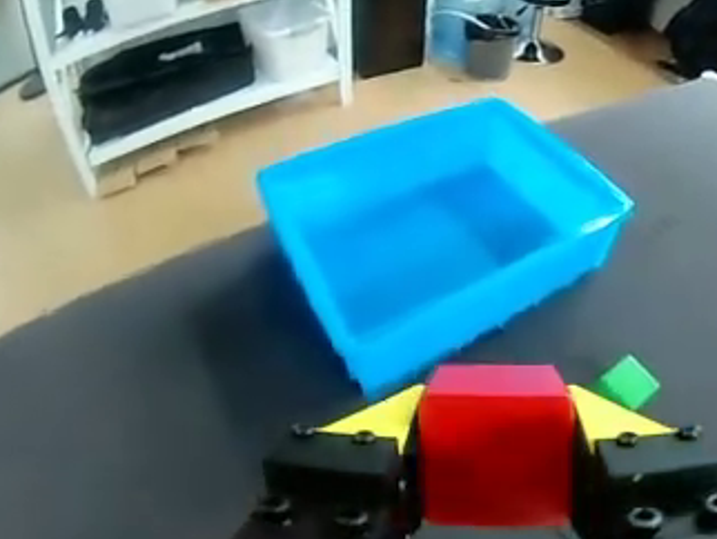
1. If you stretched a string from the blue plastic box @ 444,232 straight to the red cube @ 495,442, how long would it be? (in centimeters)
Approx. 29.6 cm.
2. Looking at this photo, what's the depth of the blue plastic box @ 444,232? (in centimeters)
Approx. 37.5 cm.
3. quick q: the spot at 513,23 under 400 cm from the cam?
Yes.
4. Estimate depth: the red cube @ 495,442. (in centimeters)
Approx. 9.0 cm.
